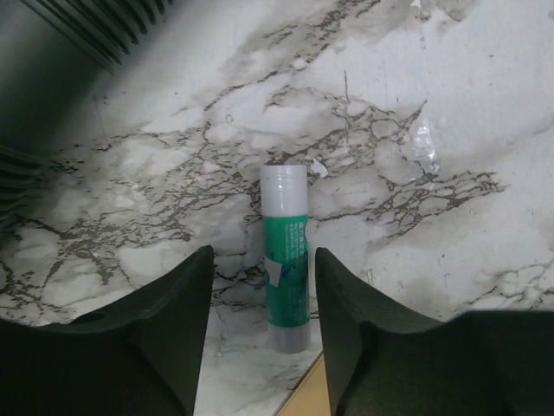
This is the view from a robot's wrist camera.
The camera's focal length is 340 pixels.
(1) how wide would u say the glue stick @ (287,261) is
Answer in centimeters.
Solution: ~2 cm
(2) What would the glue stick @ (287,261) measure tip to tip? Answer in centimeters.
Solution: ~8 cm
